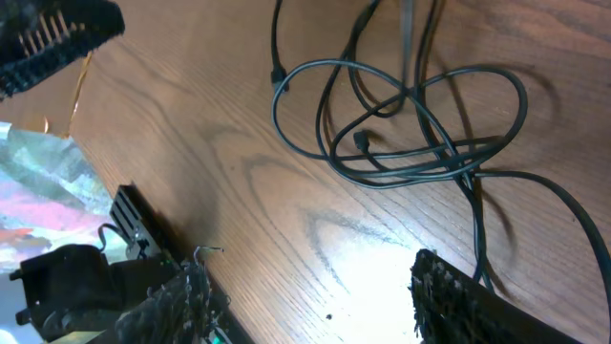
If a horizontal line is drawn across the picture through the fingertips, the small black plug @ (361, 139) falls above it.
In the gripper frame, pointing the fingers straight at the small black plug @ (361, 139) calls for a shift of 5.4 centimeters right and 2.4 centimeters down.
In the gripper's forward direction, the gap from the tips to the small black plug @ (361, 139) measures 20.5 centimeters.
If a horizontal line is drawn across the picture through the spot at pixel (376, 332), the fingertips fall above it.
